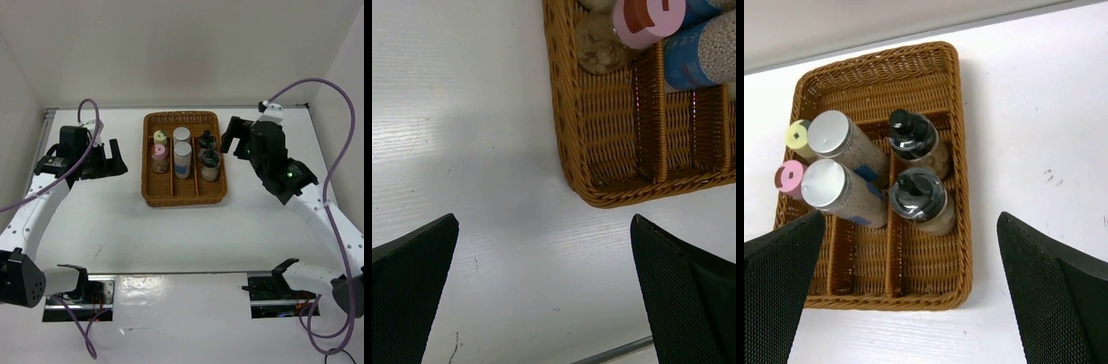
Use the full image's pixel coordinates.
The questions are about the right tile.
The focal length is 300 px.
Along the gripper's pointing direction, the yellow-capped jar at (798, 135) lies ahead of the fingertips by 23.7 cm.
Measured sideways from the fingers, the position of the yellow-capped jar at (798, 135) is 17.1 cm to the left.
